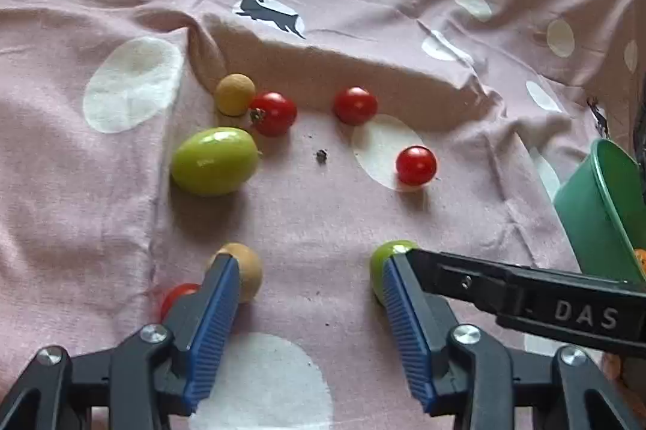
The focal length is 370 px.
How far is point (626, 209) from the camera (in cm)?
30.1
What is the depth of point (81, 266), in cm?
12.6
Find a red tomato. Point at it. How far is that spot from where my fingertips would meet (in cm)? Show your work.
Where the fingertips would meet: at (316, 267), depth: about 13.1 cm
Red tomato: at (353, 105), depth: about 25.4 cm
Ahead = object depth - fingertip depth = 25.4 - 13.1 = 12.3 cm
Right of the fingertips: about 2.6 cm
Down from the fingertips: about -8.1 cm
Distance = sqrt(ahead^2 + right^2 + down^2) = sqrt(12.3^2 + 2.6^2 + (-8.1)^2) = 15.0 cm
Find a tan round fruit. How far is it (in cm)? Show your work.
Pixel: (233, 92)
Edge pixels: (223, 114), (244, 75)
Apparent size = sqrt((244 - 223)^2 + (114 - 75)^2) = 44 px
Physical size: about 2.8 cm
Depth = focal length * physical size / apparent size = 370 * 2.8 / 44 = 23.5 cm
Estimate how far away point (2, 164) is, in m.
0.146
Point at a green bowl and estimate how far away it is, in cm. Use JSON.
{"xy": [601, 208], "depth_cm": 20.4}
